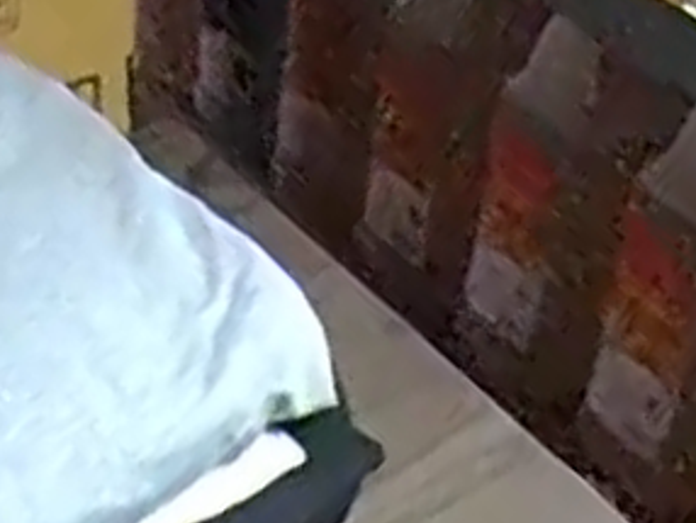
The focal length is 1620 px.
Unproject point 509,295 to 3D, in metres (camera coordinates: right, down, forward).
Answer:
(0.118, 0.024, 1.206)

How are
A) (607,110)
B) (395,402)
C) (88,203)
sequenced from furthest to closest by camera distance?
(607,110) > (395,402) > (88,203)

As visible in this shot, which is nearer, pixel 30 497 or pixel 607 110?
pixel 30 497

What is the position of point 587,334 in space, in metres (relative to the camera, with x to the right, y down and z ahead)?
(0.167, 0.050, 1.159)

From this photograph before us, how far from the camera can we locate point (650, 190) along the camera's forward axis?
1.078 metres

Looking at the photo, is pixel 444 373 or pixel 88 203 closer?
pixel 88 203

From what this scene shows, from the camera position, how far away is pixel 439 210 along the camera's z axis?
124.0cm

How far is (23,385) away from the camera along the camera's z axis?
2.361 feet

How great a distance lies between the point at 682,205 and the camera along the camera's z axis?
1066 mm

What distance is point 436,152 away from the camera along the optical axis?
4.028 feet

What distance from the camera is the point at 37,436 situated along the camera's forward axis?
0.701m

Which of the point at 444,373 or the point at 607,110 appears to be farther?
the point at 607,110

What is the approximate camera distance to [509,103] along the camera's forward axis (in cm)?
113.3

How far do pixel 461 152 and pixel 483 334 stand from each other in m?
0.140

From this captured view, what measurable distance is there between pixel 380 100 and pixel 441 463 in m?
0.435

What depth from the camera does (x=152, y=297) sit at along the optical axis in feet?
2.483

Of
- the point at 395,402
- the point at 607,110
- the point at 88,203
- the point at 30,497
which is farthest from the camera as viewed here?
the point at 607,110

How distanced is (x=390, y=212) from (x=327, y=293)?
353 millimetres

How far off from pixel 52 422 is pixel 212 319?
94mm

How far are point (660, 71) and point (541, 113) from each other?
10.7 cm

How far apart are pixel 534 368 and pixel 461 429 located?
1.098ft

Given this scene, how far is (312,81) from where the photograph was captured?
128.7 centimetres

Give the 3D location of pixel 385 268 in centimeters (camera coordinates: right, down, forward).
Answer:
(3.0, 0.6, 131.4)
